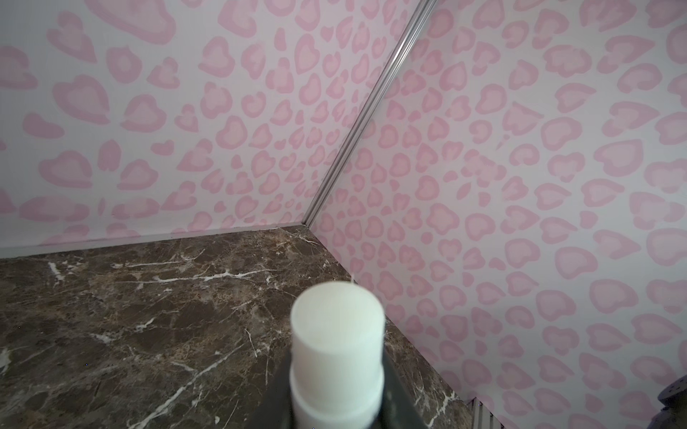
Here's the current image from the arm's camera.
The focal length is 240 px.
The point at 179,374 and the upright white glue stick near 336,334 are 419mm apart.
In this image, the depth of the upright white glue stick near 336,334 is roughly 57mm.
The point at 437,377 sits 636mm from the camera.
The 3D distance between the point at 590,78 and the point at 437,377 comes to 752mm.
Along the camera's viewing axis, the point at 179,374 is 351mm out.
